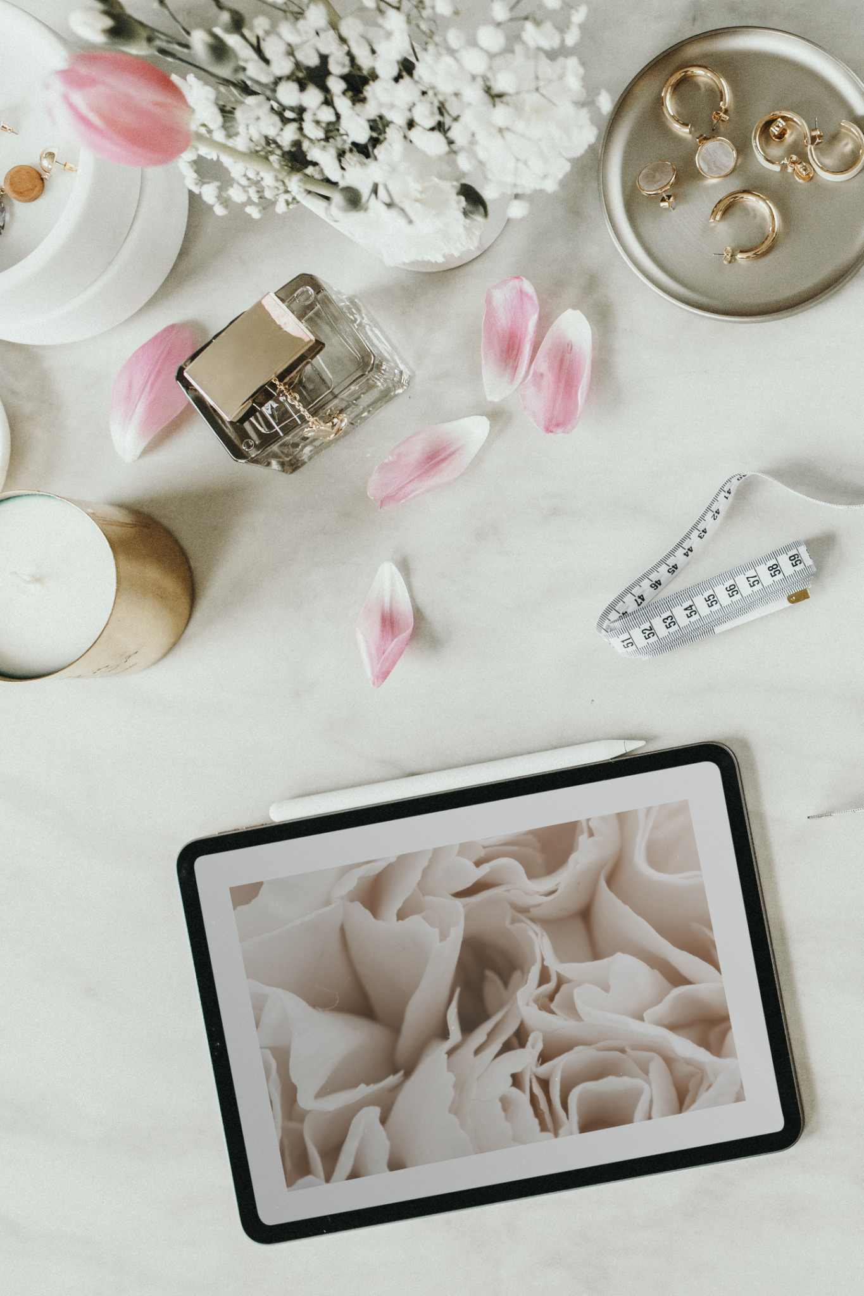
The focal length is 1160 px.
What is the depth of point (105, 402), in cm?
52.1
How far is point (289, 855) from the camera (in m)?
0.51
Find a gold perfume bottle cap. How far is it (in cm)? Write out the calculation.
Pixel: (252, 357)
Opposite edges: (202, 394), (298, 320)
Size in pixels = sqrt((298 - 202)^2 + (394 - 320)^2) = 121 px
Real size: about 4.7 cm
Depth = focal length * real size / size in pixels = 1160 * 4.7 / 121 = 45.1 cm
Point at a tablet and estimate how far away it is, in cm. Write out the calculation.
Pixel: (488, 991)
Opposite edges: (214, 1048), (768, 940)
Size in pixels = sqrt((768 - 214)^2 + (1048 - 940)^2) = 564 px
Real size: about 24.6 cm
Depth = focal length * real size / size in pixels = 1160 * 24.6 / 564 = 50.6 cm
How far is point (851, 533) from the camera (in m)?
0.51
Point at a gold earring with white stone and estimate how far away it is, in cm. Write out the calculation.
Pixel: (711, 144)
Opposite edges: (685, 68), (721, 178)
Size in pixels = sqrt((721 - 685)^2 + (178 - 68)^2) = 116 px
Real size: about 4.9 cm
Depth = focal length * real size / size in pixels = 1160 * 4.9 / 116 = 49.0 cm
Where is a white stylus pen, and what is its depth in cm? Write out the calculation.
Pixel: (451, 779)
Opposite edges: (269, 813), (643, 743)
Size in pixels = sqrt((643 - 269)^2 + (813 - 743)^2) = 380 px
Real size: about 16.6 cm
Depth = focal length * real size / size in pixels = 1160 * 16.6 / 380 = 50.7 cm
